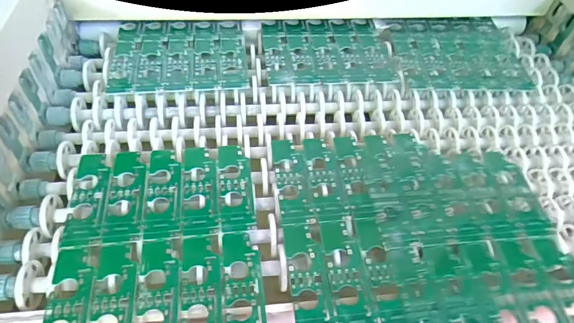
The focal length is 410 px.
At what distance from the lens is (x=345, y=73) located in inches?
20.85

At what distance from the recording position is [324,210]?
388mm

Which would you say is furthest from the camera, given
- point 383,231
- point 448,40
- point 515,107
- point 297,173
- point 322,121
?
point 448,40

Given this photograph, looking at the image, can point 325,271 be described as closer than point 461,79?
Yes

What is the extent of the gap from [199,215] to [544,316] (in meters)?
0.306

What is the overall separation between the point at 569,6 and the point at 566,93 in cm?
14.9

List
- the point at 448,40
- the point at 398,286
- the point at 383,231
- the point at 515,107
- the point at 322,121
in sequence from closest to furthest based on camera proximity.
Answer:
the point at 398,286, the point at 383,231, the point at 322,121, the point at 515,107, the point at 448,40

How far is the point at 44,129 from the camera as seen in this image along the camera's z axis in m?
0.467

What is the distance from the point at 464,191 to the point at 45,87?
485 mm

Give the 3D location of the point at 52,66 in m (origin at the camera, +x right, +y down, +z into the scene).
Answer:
(-0.292, -0.118, 0.507)

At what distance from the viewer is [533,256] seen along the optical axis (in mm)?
371

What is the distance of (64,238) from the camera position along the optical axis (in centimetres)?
35.4

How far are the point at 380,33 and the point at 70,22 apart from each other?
1.455ft

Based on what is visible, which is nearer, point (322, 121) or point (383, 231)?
point (383, 231)

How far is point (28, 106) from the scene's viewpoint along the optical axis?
17.33 inches

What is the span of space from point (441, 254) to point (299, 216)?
0.132 metres

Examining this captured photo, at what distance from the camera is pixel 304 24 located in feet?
1.976

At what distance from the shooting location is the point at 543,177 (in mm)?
443

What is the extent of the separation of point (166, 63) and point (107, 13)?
5.99 inches

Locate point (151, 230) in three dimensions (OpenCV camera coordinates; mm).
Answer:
(-122, 62, 365)

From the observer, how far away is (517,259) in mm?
368

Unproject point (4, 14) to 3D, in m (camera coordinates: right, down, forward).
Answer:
(-0.289, -0.151, 0.417)

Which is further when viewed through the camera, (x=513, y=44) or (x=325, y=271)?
(x=513, y=44)
